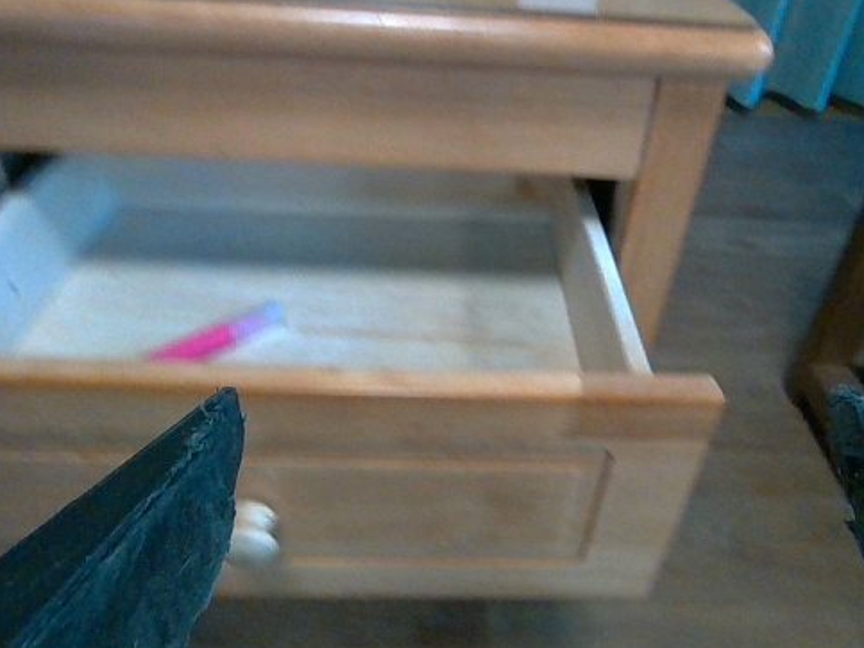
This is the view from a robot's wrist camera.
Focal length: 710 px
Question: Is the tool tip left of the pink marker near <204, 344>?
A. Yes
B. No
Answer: B. No

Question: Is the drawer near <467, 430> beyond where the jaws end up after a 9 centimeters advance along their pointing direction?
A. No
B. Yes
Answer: B. Yes

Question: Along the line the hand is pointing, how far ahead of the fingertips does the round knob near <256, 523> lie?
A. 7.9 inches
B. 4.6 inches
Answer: B. 4.6 inches

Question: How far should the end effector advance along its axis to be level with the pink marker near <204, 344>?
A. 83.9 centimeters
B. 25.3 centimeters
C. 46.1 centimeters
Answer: B. 25.3 centimeters

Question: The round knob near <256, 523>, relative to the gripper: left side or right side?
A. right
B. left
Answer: B. left

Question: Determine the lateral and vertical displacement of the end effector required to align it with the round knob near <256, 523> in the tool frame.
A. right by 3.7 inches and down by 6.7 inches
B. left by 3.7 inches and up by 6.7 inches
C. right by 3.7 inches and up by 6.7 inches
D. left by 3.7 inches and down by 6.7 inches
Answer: D. left by 3.7 inches and down by 6.7 inches

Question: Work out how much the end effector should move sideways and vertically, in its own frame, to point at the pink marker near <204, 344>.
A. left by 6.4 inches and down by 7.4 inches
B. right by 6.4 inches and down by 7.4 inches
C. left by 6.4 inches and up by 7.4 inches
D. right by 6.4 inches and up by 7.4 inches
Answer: A. left by 6.4 inches and down by 7.4 inches

